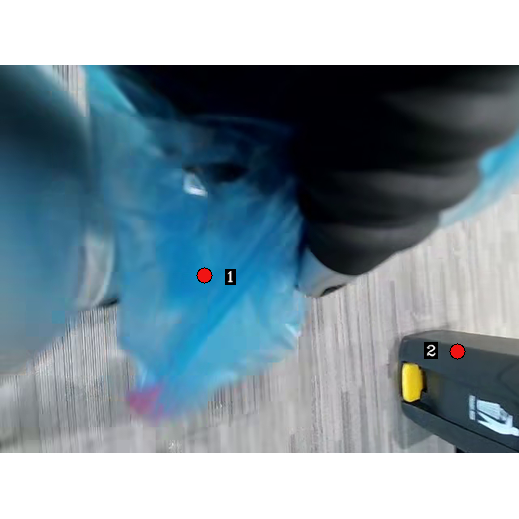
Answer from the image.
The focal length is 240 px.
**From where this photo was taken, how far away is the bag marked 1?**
0.084 meters

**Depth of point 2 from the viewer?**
0.667 meters

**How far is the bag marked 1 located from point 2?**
0.828 meters

